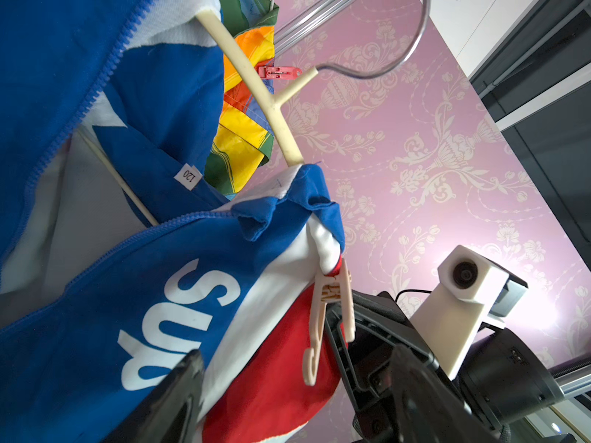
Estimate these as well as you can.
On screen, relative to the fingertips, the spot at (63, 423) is lower.
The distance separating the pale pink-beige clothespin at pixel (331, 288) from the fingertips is 5.9 centimetres.
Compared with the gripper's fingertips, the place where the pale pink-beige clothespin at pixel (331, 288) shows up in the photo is higher.
